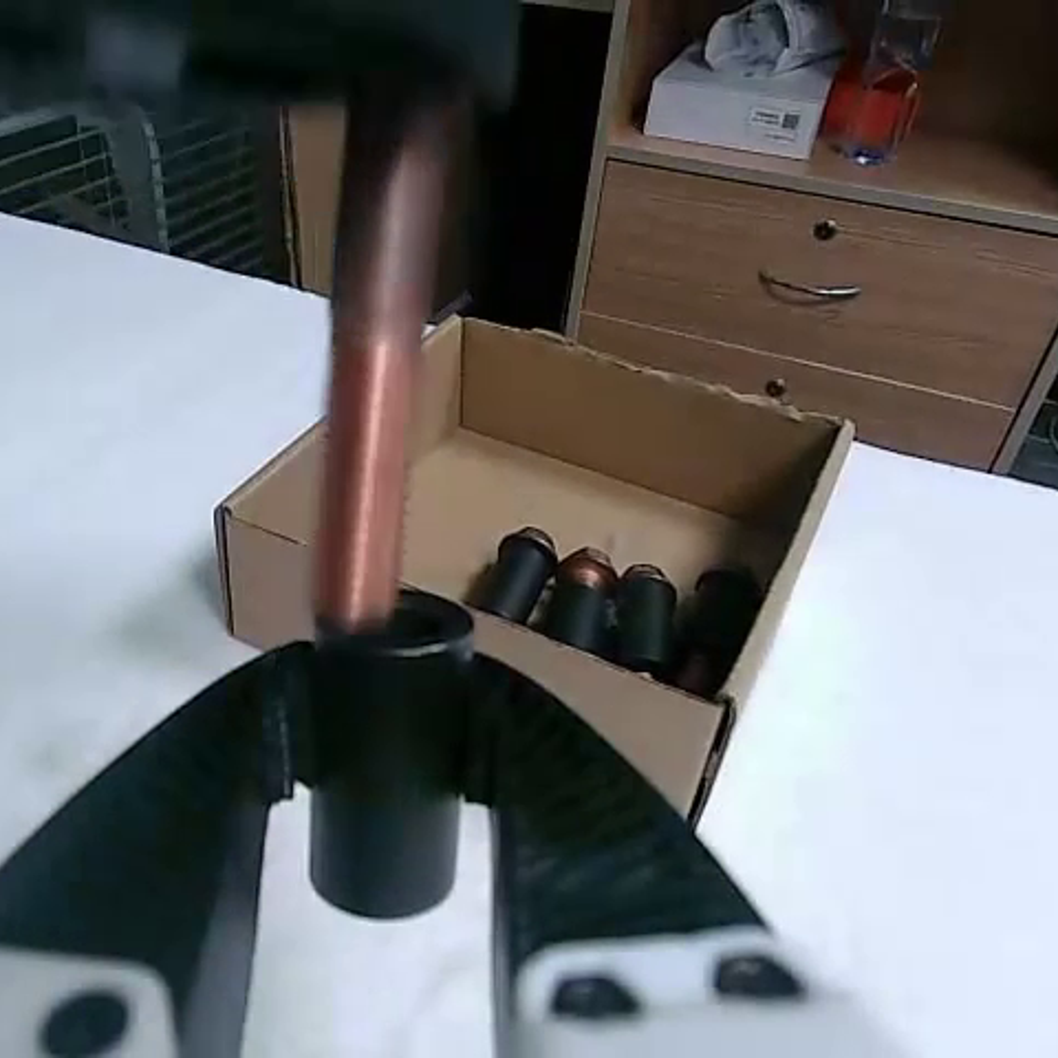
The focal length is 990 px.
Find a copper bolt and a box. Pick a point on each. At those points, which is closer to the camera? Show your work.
Copper bolt: pixel (400, 133), depth ~ 10.5 cm
Box: pixel (768, 115), depth ~ 108.4 cm
Compare the depths: 10.5 < 108.4
Closer: copper bolt
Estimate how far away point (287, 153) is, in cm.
108.1
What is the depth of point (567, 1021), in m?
0.073
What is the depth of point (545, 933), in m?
0.083
